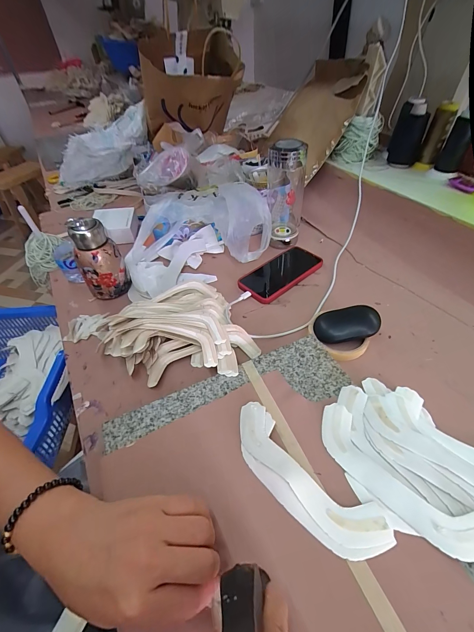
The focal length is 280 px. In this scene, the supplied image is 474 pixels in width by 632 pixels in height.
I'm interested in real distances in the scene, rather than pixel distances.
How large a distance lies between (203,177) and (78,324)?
471 millimetres

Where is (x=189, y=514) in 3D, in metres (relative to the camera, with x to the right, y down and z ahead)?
(-0.038, 0.157, 0.224)

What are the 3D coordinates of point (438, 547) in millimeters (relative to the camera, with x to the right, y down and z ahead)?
(165, 190, 232)

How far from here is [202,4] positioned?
0.955 m

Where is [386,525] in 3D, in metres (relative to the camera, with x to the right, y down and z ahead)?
(0.131, 0.184, 0.247)

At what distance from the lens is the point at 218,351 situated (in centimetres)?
38.8

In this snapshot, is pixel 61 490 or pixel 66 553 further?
pixel 61 490

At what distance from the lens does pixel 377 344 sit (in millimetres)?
418

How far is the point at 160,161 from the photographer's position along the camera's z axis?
638 mm

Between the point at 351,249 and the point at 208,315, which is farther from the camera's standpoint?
the point at 351,249

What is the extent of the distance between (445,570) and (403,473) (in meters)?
0.070

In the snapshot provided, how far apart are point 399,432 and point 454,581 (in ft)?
0.371

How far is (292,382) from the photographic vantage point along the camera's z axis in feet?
1.170

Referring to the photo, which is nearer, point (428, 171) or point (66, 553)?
point (66, 553)

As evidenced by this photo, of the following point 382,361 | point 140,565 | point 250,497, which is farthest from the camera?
point 382,361

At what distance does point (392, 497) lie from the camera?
259mm

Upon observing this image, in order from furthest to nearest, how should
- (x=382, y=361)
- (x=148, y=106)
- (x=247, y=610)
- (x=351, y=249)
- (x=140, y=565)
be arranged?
(x=148, y=106) > (x=351, y=249) > (x=382, y=361) > (x=140, y=565) > (x=247, y=610)

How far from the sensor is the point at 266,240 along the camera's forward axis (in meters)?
0.556

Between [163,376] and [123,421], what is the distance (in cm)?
8.2

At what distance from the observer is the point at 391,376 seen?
1.258 ft

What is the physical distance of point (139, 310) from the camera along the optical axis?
0.435 metres

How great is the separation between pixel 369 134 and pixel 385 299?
37.0 centimetres

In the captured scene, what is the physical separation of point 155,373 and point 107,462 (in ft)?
0.404
